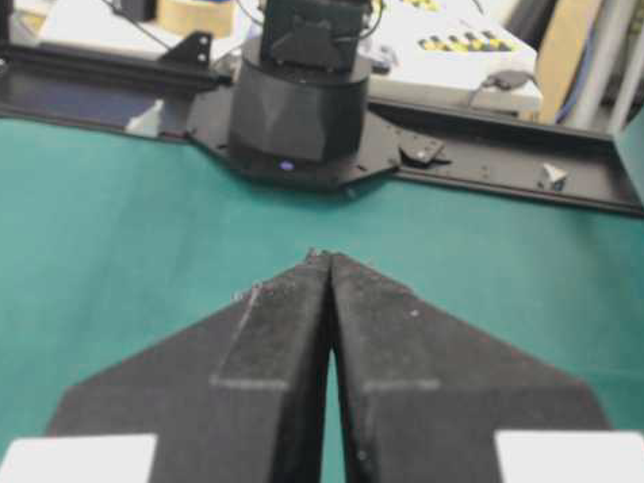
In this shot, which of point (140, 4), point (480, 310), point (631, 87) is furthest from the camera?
point (631, 87)

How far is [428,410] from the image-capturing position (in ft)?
0.27

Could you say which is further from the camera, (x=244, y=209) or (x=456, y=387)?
(x=244, y=209)

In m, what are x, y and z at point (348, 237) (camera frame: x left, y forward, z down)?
(-0.021, 0.713, -0.003)

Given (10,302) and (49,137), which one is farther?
(49,137)

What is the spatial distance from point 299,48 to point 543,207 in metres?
0.27

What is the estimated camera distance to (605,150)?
3.113 feet

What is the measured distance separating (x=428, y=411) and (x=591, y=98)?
2920 millimetres

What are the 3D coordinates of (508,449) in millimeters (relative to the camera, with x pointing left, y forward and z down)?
(-16, 78, 18)

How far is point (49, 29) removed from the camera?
997mm

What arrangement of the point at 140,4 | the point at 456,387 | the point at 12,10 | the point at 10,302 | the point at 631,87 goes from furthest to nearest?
1. the point at 631,87
2. the point at 140,4
3. the point at 12,10
4. the point at 10,302
5. the point at 456,387

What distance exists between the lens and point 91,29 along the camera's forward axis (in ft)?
3.34

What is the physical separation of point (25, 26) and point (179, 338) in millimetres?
911

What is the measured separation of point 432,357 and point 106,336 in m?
0.49

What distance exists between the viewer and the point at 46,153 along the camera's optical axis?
2.448 feet

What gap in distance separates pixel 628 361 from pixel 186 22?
2.204 feet

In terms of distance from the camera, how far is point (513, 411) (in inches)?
3.23

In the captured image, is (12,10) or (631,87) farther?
(631,87)

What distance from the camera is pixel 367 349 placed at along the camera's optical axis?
102 millimetres

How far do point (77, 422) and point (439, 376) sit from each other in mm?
36

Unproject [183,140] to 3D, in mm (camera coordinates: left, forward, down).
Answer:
(127, 808, -93)

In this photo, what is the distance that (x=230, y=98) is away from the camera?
2.854ft

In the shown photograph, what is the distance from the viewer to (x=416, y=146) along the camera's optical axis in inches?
33.97
